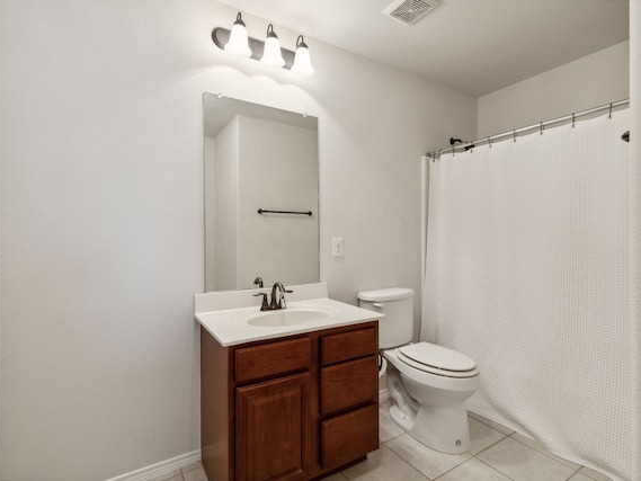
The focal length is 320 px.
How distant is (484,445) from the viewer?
1852mm

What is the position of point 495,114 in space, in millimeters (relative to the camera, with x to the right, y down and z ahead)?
(1505, -1088, 2804)

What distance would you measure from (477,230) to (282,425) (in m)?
1.75

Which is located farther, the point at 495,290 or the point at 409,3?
the point at 495,290

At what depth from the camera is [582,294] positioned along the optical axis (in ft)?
5.71

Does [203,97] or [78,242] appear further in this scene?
[203,97]

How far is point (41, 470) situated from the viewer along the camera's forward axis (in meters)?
1.34

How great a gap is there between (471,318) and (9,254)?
8.32 feet

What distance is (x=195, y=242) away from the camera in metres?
1.66

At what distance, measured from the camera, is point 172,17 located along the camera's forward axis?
1586 millimetres

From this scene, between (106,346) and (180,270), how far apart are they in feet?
1.49

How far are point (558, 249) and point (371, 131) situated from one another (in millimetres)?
1353

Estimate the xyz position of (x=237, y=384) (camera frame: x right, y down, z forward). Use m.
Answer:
(-0.33, 0.57, 1.28)

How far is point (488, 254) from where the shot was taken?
2179 millimetres

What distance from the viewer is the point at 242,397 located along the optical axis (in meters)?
1.27

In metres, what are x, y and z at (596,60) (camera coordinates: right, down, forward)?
(1.87, -1.22, 2.21)

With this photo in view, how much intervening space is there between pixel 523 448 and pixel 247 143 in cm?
231

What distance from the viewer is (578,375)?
175cm

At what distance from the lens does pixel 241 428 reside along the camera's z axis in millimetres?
1268

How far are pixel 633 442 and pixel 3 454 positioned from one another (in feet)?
6.62

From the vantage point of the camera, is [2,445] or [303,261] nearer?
[2,445]

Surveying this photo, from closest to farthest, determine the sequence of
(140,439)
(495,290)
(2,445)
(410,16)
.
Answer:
(2,445) < (140,439) < (410,16) < (495,290)

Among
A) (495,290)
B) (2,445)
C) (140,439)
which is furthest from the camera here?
(495,290)
